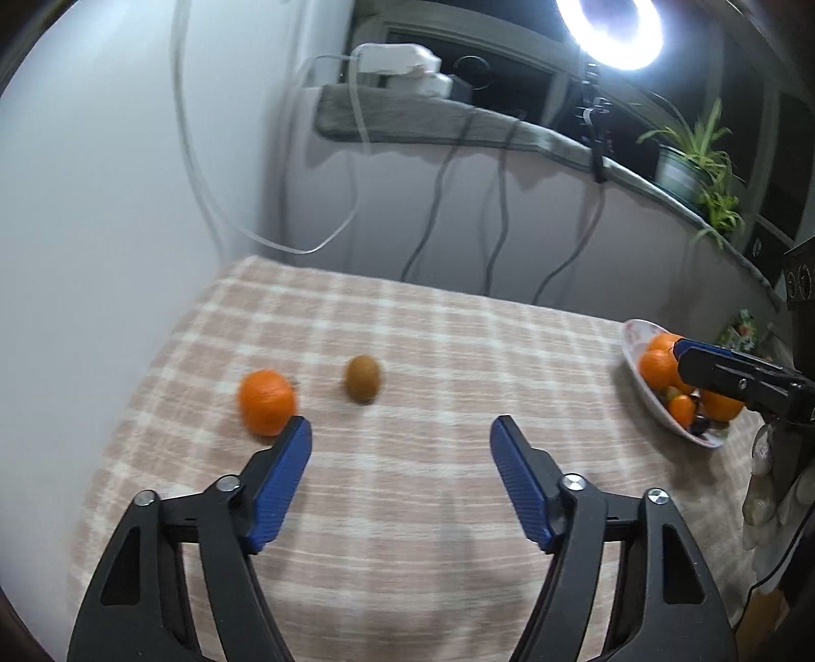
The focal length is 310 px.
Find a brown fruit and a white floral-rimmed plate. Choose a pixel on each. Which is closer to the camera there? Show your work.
Brown fruit: at (363, 378), depth: about 18.7 cm
White floral-rimmed plate: at (637, 332), depth: about 27.7 cm
Comparison: 18.7 < 27.7
Closer to the camera: brown fruit
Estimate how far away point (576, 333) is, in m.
0.30
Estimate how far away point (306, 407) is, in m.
0.18
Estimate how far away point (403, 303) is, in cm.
27.9
